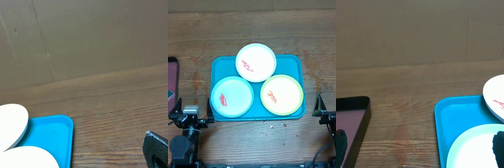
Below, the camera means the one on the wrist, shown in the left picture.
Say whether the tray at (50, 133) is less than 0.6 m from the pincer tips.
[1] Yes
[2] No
[1] Yes
